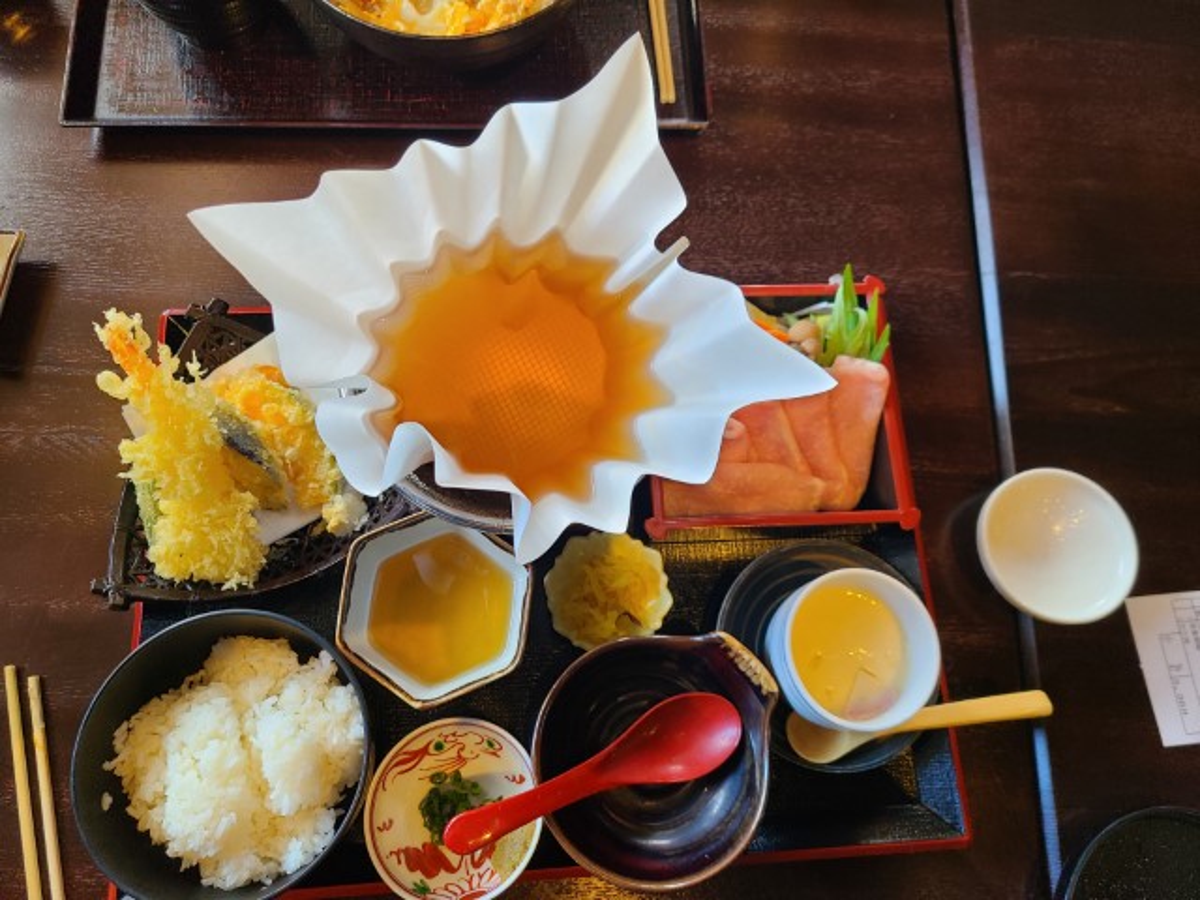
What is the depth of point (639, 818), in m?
0.43
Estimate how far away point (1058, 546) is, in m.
0.48
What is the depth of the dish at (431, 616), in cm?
48.4
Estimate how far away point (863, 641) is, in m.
0.43
